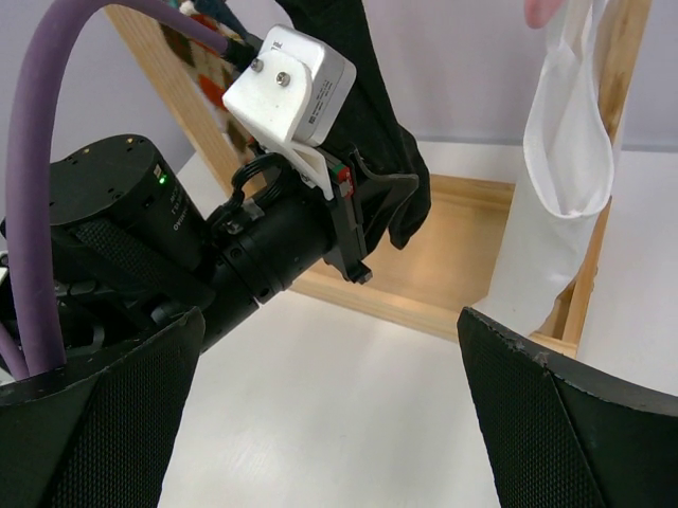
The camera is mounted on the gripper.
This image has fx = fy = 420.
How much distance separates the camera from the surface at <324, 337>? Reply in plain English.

The surface at <324, 337> sits about 581 mm away.

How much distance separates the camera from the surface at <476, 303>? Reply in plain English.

The surface at <476, 303> sits about 493 mm away.

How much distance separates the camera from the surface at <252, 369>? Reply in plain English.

The surface at <252, 369> sits about 582 mm away.

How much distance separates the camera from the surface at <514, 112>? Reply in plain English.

The surface at <514, 112> sits about 689 mm away.

